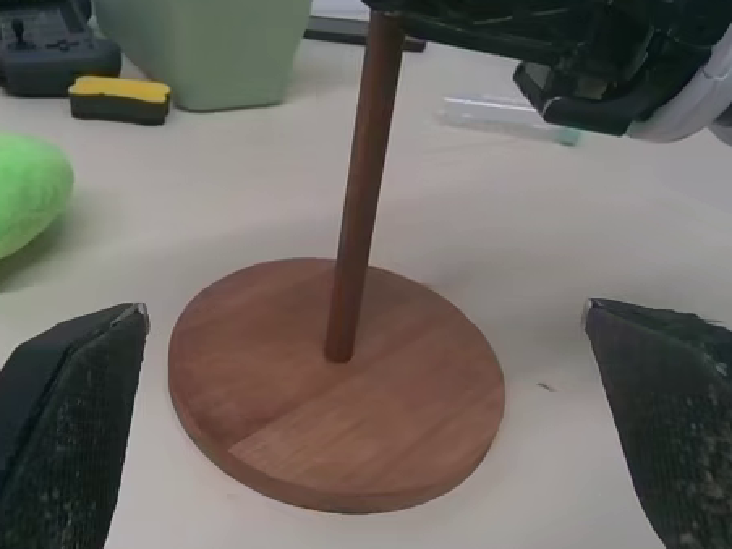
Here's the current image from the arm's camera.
Find the distance between pixel (x=240, y=85) and the camera. (in centimetres) Answer in JSON.
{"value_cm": 49.5}
Give me the depth of pixel (x=381, y=47). (in centimetres) Answer in JSON.
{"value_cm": 19.2}
Estimate the real-world distance between pixel (x=216, y=381) and pixel (x=109, y=379). (in centimetres) Answer in JSON.
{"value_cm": 17.1}
pixel (x=10, y=468) further than 10 cm from cam
Answer in JSON.
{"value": false}
Tell me the distance between the camera and pixel (x=216, y=381). (in centimetres) Answer in JSON.
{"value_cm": 24.9}
Estimate how far from the lens pixel (x=59, y=455) is. (in centimetres) Answer in JSON.
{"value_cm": 6.7}
How far apart are pixel (x=381, y=47) and pixel (x=10, y=468) in real space, point to point? (in centimetres) Answer in JSON.
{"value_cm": 16.4}
I'd like to know the distance between pixel (x=240, y=85) and pixel (x=418, y=510). (in centimetres) Answer in JSON.
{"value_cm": 37.1}
